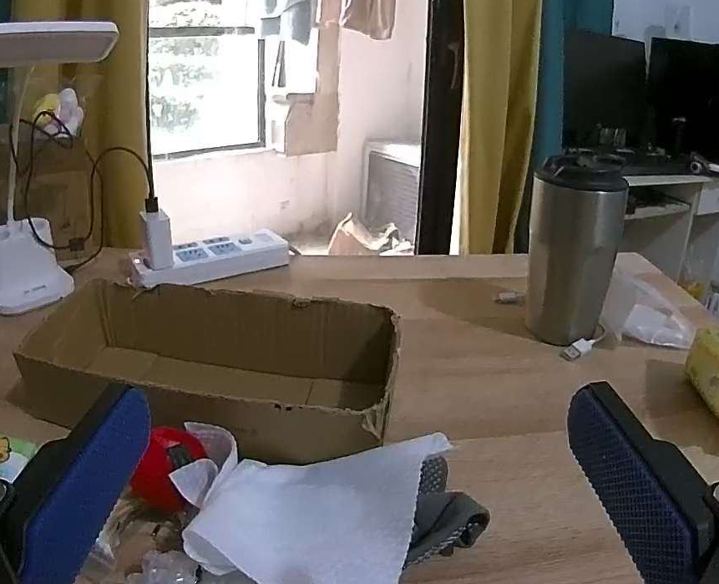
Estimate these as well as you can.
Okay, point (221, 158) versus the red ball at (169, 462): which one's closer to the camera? The red ball at (169, 462)
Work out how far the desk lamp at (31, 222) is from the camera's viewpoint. 49.0 cm
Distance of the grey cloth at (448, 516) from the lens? 24.4 cm
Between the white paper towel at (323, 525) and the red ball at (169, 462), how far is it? 8.8 cm
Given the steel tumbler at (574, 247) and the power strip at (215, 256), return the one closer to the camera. The steel tumbler
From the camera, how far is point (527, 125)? 108.7 cm
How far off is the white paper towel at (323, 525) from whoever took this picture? 23.3 cm
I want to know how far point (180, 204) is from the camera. 241.0 cm
